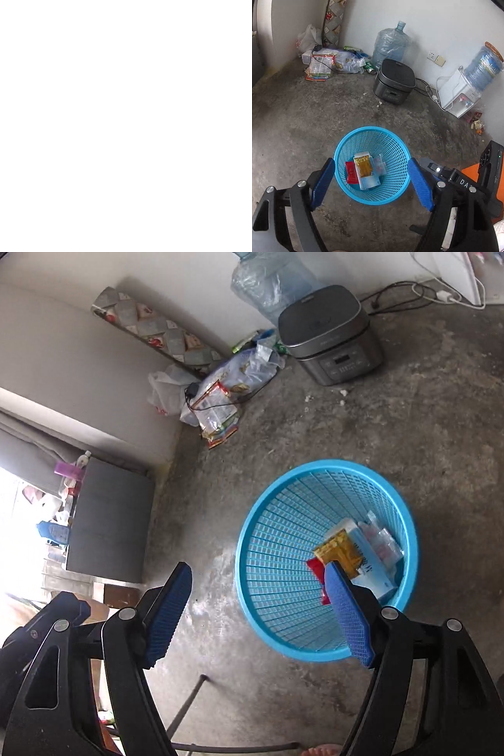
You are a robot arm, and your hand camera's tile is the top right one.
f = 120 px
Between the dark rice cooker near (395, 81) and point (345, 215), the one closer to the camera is point (345, 215).
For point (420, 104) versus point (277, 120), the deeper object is point (420, 104).
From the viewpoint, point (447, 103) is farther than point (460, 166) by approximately 19.5 centimeters.
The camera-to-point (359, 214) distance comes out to 41.7 centimeters.
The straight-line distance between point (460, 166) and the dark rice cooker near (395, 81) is 79.3 centimeters.
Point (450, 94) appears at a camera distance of 90.8 centimeters.
